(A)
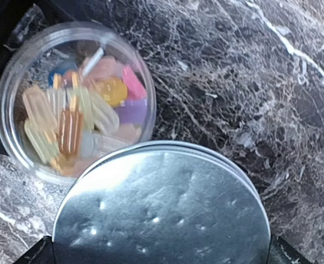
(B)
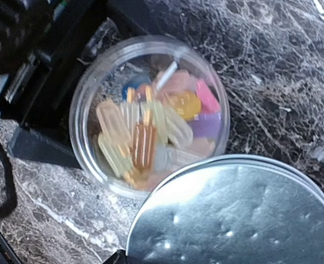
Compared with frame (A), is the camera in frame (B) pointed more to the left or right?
Left
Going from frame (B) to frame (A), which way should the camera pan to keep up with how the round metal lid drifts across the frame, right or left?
Left
